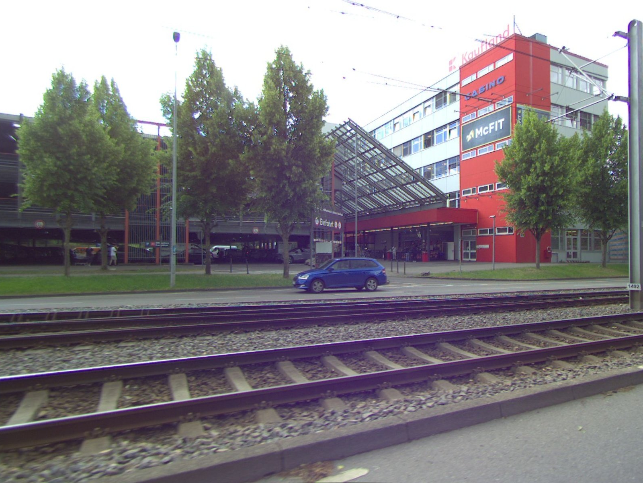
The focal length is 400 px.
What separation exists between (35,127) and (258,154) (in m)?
10.3

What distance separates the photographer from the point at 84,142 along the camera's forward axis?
21.1m

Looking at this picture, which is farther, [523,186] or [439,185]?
[439,185]

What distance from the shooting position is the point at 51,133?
2064 cm

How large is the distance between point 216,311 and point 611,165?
36265mm

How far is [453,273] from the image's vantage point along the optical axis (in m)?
26.9

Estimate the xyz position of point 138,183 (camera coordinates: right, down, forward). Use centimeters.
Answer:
(-1143, -349, 2550)

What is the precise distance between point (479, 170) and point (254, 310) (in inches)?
1569

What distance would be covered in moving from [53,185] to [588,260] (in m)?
40.9

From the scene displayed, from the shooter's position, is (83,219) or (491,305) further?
(83,219)

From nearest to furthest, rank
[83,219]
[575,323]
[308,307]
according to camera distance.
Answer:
1. [575,323]
2. [308,307]
3. [83,219]

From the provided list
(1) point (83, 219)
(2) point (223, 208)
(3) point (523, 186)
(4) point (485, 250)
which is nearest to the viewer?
(2) point (223, 208)

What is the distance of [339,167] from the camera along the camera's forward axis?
47.6 m

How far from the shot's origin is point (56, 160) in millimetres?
19392

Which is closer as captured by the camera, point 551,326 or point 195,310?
point 551,326

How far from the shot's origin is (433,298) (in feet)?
36.0

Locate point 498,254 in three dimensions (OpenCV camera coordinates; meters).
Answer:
(18.55, 1.28, 40.30)

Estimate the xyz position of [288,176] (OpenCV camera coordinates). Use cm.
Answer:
(-182, -356, 2262)

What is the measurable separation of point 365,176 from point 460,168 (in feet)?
36.8

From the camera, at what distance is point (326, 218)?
2770 centimetres

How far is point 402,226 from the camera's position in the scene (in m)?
55.8

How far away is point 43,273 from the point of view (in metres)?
21.0

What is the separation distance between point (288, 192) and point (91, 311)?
43.9 feet
